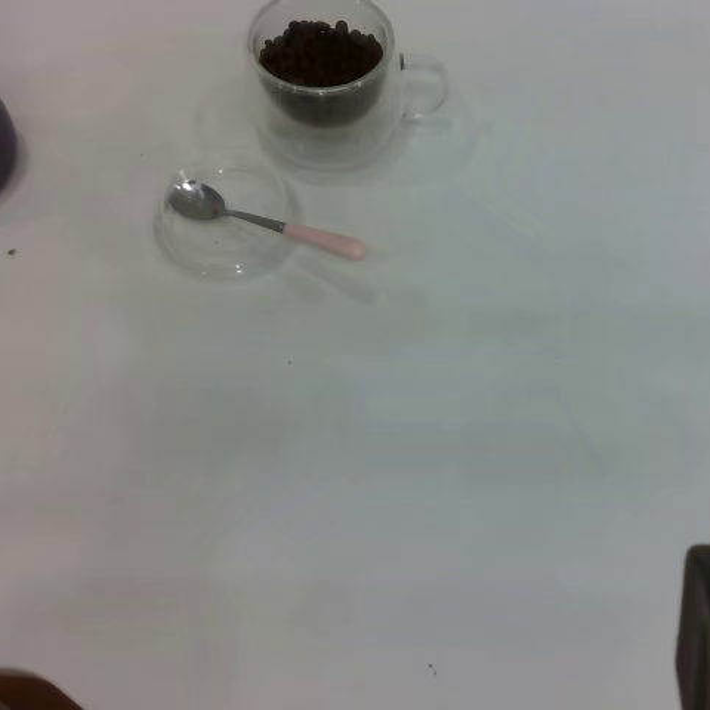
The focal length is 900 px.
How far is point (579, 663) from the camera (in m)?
0.443
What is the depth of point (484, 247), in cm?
55.8
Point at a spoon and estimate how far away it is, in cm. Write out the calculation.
Location: (191, 198)
Edge pixels: (171, 193), (366, 249)
Size in the image = sqrt((366 - 171)**2 + (249 - 193)**2) = 203 px
Physical size ~ 12.6 cm
Depth = focal length * physical size / size in the image = 900 * 12.6 / 203 = 55.9 cm
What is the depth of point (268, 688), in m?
0.430
